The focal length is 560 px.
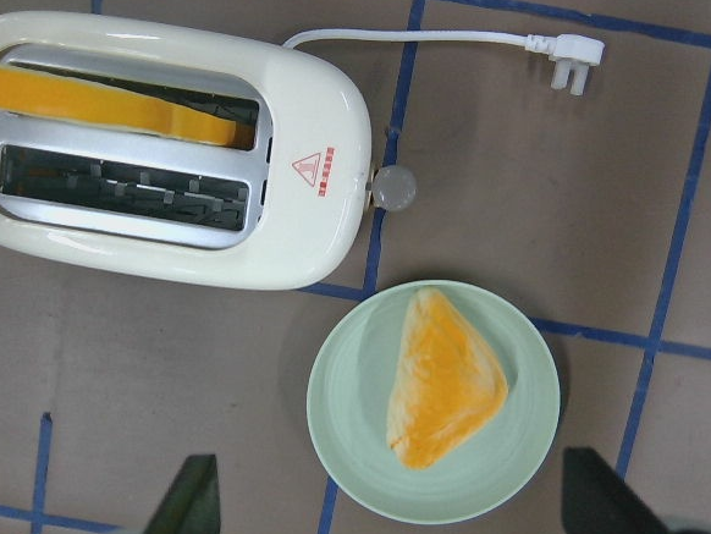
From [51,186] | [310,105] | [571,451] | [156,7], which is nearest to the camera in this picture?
[571,451]

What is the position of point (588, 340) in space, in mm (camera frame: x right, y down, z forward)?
(191, 60, 466)

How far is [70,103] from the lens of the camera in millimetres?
211

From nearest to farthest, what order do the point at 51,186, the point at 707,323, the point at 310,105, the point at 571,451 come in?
the point at 571,451
the point at 310,105
the point at 51,186
the point at 707,323

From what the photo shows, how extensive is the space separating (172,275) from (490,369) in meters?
0.250

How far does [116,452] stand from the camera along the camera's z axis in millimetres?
478

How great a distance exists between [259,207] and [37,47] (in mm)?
137

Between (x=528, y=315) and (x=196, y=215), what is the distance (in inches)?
10.96

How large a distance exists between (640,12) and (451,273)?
0.246 metres

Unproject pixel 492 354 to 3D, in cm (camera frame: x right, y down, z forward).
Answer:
(10.7, 6.9, 44.5)

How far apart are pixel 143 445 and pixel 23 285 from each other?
0.165 meters

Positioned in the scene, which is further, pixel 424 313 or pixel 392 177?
pixel 424 313

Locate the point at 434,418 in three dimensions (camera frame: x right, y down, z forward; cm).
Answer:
(5.9, 11.4, 42.9)

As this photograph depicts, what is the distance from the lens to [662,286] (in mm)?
460

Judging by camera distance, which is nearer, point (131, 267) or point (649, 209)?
point (131, 267)

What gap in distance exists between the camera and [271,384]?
1.543 ft

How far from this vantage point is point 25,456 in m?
0.478

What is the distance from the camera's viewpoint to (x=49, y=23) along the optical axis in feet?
0.903

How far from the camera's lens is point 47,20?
10.83 inches

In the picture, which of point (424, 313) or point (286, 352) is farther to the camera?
point (286, 352)

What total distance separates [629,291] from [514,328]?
0.101 meters

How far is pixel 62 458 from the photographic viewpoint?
478 mm

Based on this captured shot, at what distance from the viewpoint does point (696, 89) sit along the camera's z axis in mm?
437
